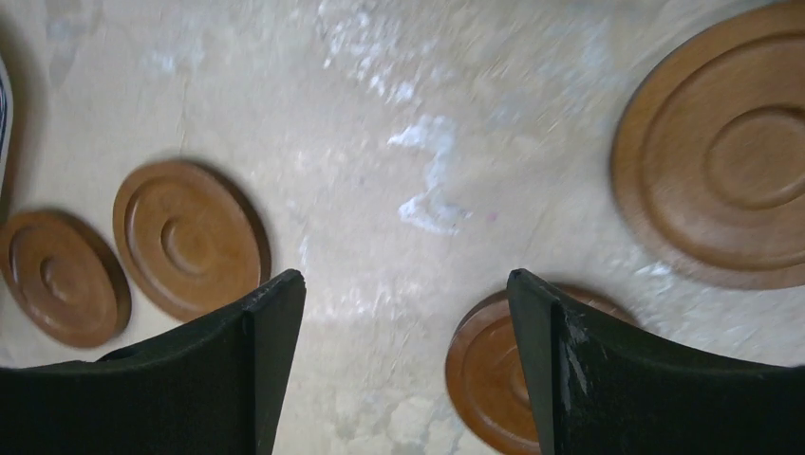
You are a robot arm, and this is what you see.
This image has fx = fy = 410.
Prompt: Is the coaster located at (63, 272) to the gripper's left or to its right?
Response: left

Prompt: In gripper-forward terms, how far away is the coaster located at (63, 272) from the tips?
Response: about 3.2in

